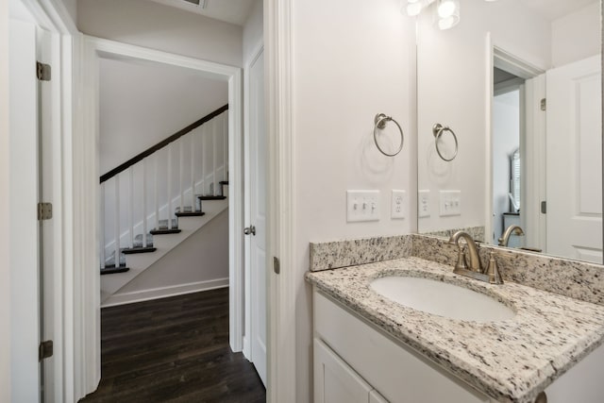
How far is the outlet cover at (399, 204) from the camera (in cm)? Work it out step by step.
Edges: (399, 189), (397, 219)
Real size ≈ 13.5 cm
Size in pixels = √((399 - 397)² + (219 - 189)²) = 30 px
Focal length ≈ 250 px
Depth = focal length · real size / size in pixels = 250 · 13.5 / 30 = 112.5 cm
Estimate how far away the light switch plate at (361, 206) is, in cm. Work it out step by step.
Edges: (346, 206), (379, 206)
Real size ≈ 13.8 cm
Size in pixels = 379 - 346 = 33 px
Depth = focal length · real size / size in pixels = 250 · 13.8 / 33 = 104.5 cm
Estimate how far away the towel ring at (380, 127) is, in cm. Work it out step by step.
Edges: (388, 115), (388, 157)
Real size ≈ 18.0 cm
Size in pixels = 157 - 115 = 42 px
Depth = focal length · real size / size in pixels = 250 · 18.0 / 42 = 107.1 cm
